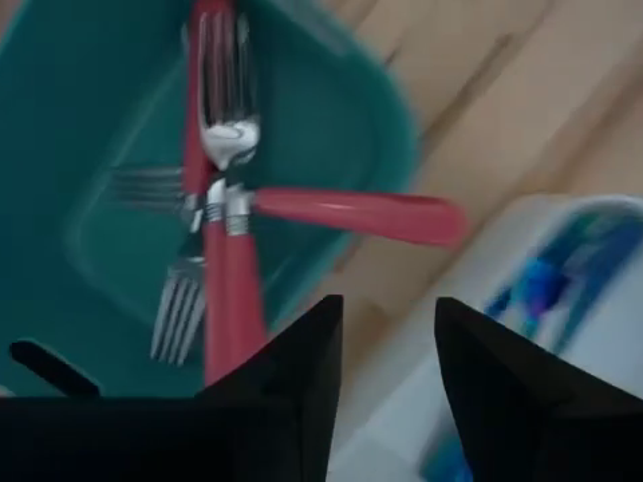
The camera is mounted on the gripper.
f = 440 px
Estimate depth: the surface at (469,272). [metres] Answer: Close to 0.236 m.
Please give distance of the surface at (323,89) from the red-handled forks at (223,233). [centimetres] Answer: I'd say 8.8 cm.
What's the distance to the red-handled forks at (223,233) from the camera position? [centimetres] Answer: 21.6 cm.
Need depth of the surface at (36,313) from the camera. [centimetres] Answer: That's 22.7 cm.
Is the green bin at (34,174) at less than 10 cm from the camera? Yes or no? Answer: No
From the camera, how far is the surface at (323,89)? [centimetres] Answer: The surface at (323,89) sits about 21.9 cm away.
